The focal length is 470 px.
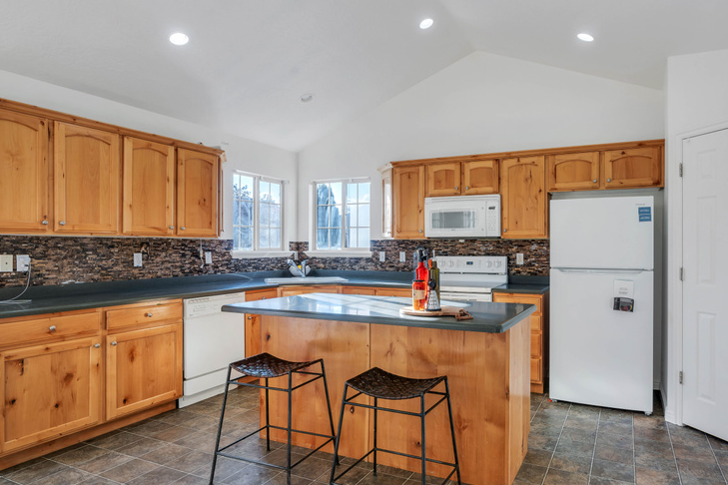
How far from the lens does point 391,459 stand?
2.65 meters

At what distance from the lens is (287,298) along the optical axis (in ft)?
10.1

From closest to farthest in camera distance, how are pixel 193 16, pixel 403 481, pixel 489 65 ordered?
pixel 403 481 < pixel 193 16 < pixel 489 65

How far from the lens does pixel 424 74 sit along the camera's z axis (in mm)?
5031

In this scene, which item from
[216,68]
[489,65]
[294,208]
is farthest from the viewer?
[294,208]

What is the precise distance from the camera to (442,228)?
4.62 meters

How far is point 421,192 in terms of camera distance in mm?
4815

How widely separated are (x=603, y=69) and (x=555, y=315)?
2.19m

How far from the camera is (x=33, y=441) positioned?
2934mm

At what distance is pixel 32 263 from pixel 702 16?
14.9 ft

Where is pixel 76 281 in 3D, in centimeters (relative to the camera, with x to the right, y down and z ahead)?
(-209, 30, 371)

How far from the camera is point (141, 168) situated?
12.6ft

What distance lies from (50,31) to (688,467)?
4.56 meters

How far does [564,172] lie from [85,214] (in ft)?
12.4

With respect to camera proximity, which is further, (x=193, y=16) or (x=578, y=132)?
(x=578, y=132)

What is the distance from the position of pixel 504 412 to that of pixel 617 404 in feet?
5.84

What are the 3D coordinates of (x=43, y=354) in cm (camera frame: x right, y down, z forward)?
(-186, 67, 298)

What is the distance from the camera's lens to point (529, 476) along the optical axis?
8.00 feet

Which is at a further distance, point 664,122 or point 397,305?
point 664,122

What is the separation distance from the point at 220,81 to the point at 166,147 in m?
0.70

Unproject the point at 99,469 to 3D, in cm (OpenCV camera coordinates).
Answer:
(-149, 131, 283)

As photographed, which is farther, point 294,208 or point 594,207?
point 294,208

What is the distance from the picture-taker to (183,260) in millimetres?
4532
